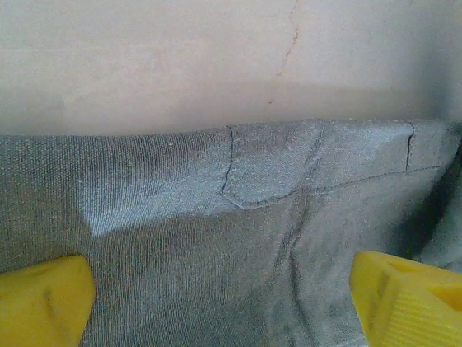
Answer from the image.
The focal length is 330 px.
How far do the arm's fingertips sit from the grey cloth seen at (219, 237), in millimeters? ~14 mm
